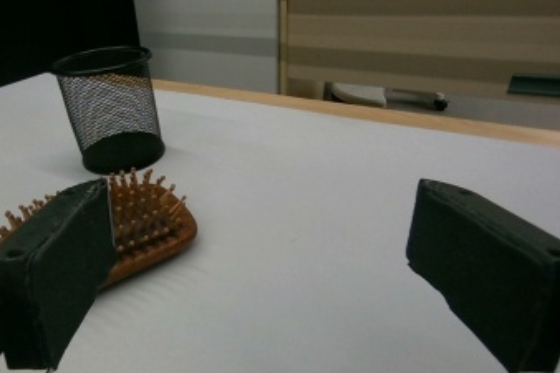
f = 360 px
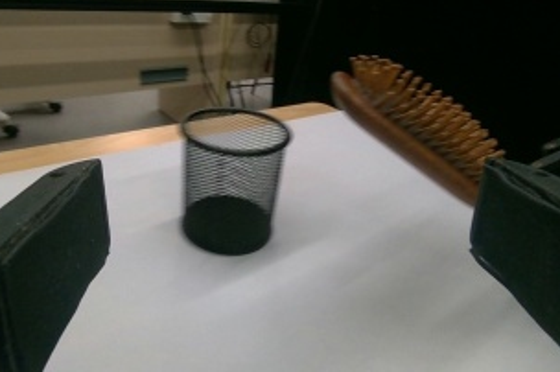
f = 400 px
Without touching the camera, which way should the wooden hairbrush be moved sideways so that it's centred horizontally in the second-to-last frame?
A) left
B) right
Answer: B
